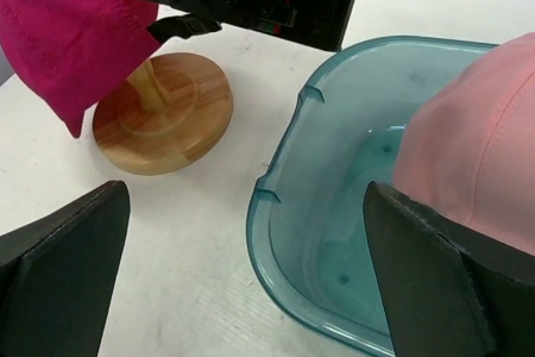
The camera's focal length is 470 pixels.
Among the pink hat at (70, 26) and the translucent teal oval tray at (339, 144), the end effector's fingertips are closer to the pink hat.
